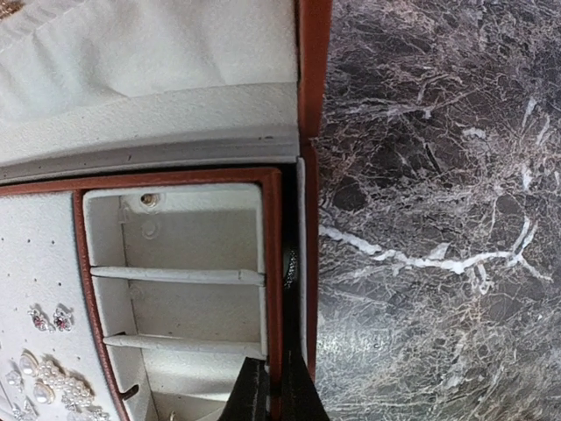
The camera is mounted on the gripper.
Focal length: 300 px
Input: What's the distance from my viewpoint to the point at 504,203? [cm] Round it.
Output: 14 cm
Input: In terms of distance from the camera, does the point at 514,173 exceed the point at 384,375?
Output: No
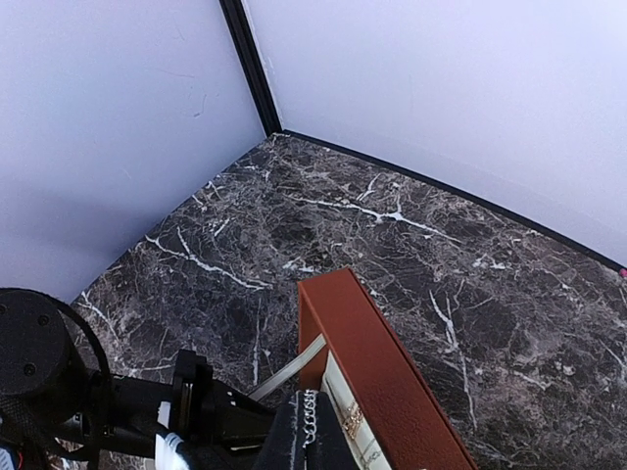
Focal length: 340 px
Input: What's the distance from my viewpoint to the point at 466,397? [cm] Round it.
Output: 29 cm
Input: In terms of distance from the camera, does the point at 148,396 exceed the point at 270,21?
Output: No
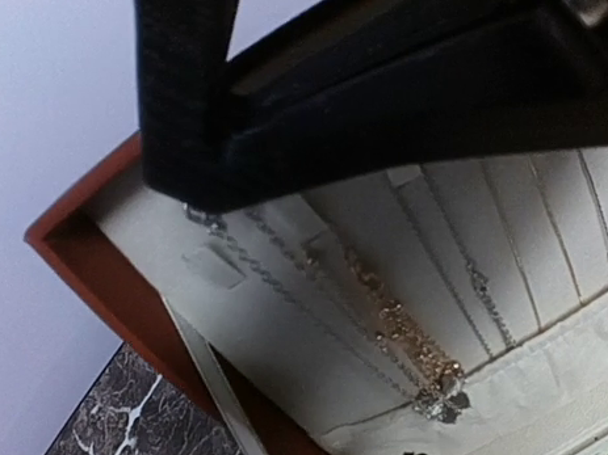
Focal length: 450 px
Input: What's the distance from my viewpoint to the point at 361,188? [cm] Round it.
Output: 10 cm
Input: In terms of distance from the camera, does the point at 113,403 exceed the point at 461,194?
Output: Yes
